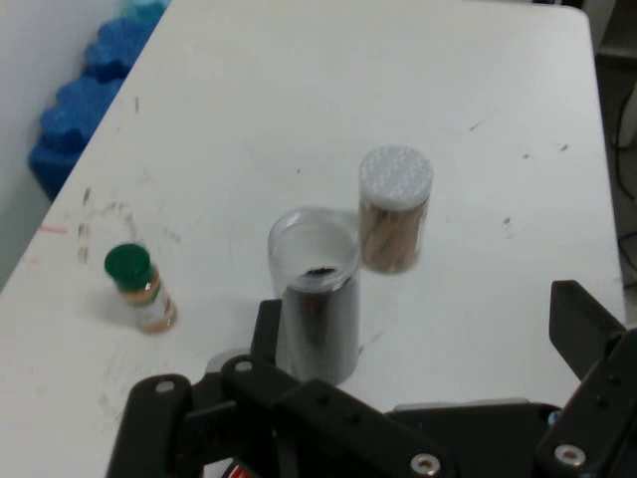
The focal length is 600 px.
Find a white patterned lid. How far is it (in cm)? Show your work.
Location: (396, 173)
Edge pixels: (359, 178), (432, 178)
Apparent size = 432 - 359 = 73 px
True size ≈ 6.1 cm
Depth = focal length · true size / apparent size = 600 · 6.1 / 73 = 50.1 cm
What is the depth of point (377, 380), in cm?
52.7
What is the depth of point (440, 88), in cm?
75.5
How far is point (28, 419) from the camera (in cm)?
51.7
